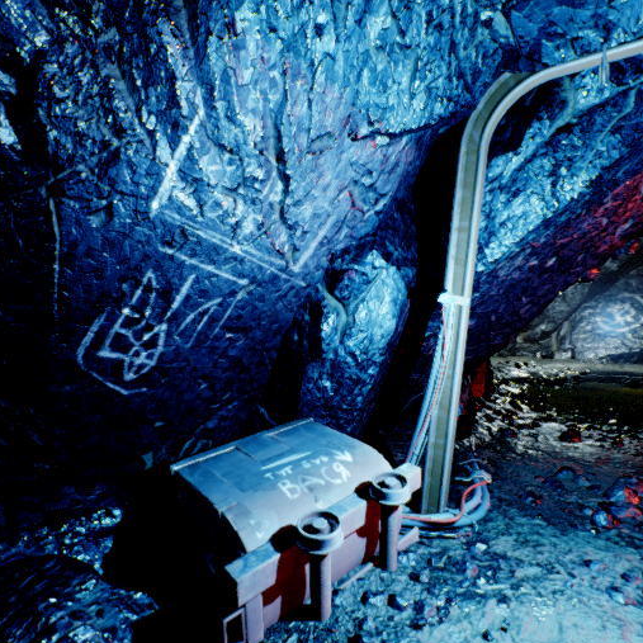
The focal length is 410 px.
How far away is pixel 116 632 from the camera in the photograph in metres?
2.07

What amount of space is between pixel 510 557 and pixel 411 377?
2204 mm

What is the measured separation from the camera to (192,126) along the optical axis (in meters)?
2.34

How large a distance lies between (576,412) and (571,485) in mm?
4738

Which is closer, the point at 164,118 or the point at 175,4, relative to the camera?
the point at 175,4

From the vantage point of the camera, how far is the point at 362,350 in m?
3.69

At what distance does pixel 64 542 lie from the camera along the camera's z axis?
2.59 meters

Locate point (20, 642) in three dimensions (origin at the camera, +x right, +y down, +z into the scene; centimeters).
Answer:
(-142, 152, 190)

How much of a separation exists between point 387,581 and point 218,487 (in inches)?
51.5

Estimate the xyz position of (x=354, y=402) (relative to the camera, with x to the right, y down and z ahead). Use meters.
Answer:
(0.32, 0.78, 3.82)

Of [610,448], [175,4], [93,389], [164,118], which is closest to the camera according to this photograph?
[175,4]

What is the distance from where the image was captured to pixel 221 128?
245cm

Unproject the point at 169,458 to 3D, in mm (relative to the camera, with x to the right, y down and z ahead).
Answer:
(-1334, 1214, 3576)

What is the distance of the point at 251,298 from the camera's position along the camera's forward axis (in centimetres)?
327

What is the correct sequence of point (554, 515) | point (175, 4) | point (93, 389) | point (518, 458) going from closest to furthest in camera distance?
1. point (175, 4)
2. point (93, 389)
3. point (554, 515)
4. point (518, 458)

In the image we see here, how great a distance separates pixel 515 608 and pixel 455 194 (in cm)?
302

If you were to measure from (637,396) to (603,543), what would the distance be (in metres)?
9.32

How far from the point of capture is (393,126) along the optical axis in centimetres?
297

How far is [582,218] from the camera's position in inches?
138

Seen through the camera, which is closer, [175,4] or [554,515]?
[175,4]

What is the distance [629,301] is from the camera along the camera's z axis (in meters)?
16.2

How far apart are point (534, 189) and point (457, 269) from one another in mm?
875

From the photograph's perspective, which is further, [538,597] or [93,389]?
[93,389]
